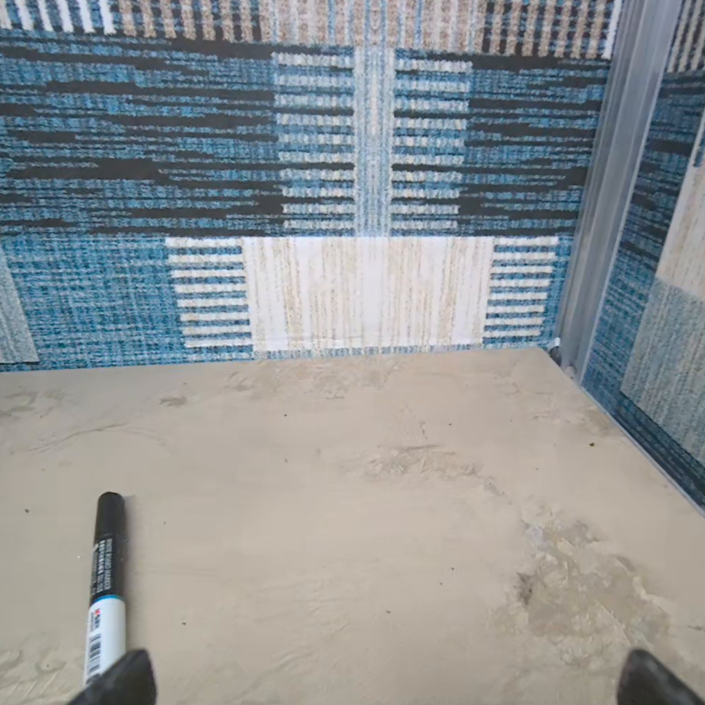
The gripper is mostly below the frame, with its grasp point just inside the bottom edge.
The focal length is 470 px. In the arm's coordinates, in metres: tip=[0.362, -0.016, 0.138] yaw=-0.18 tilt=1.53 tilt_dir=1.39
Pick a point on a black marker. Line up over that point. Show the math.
Black marker: at (106, 583)
Going straight down, the gripper lands: below the picture
Offset right in the picture ≈ -0.145 m
Offset up in the picture ≈ 0.116 m
Picture right, in the arm's axes = (cos(yaw), sin(yaw)) = (cos(-0.18), sin(-0.18)) = (0.984, -0.179)
Picture up, in the arm's axes = (-sin(yaw), cos(yaw)) = (0.179, 0.984)
Move = offset right × picture right + offset up × picture up = -0.145 × (0.984, -0.179) + 0.116 × (0.179, 0.984) = (-0.122, 0.140) m
Target = tip + move = (0.362, -0.016) + (-0.122, 0.140) = (0.240, 0.124) m
Distance to move = √((-0.122)² + 0.140²) = 0.186 m
Lined up already (within 0.02 m)? 0.186 ≥ 0.02, so no
